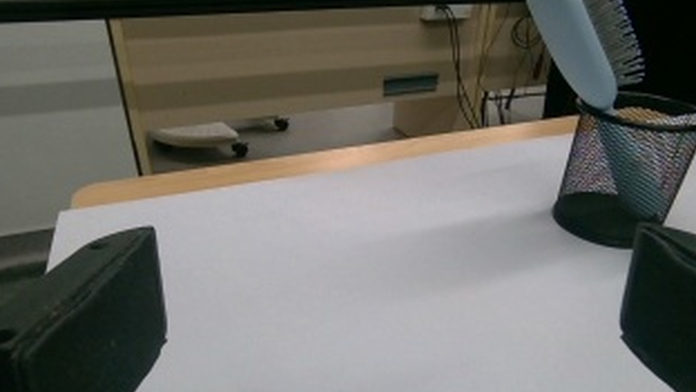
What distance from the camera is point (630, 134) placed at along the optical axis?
0.33m

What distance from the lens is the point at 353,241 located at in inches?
14.50

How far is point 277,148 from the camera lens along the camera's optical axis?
2.16 metres

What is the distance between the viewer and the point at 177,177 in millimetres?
510

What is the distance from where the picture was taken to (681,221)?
1.331 feet

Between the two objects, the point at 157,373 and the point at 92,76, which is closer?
the point at 157,373

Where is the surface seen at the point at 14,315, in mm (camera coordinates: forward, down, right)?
(60, 15, -42)

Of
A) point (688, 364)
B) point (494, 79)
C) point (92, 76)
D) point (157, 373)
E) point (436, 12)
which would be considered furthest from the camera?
point (494, 79)

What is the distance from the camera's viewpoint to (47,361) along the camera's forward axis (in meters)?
0.06

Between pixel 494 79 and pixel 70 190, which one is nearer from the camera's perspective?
pixel 70 190

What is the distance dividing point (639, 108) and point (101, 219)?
1.440 feet

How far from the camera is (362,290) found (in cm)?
31.6

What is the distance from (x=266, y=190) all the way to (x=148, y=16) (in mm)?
750

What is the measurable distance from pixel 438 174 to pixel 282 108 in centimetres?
115.3

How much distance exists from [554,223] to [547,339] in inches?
5.69

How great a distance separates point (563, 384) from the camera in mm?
250

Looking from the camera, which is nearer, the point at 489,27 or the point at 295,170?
the point at 295,170

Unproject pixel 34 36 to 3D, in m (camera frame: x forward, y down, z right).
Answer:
(1.175, -0.388, -0.763)

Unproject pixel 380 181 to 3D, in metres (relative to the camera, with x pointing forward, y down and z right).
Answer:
(0.464, -0.013, 0.031)

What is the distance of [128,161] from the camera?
1393mm

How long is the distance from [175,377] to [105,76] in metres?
1.23

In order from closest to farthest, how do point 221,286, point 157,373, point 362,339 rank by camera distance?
point 157,373, point 362,339, point 221,286

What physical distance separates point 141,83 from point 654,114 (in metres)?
1.30
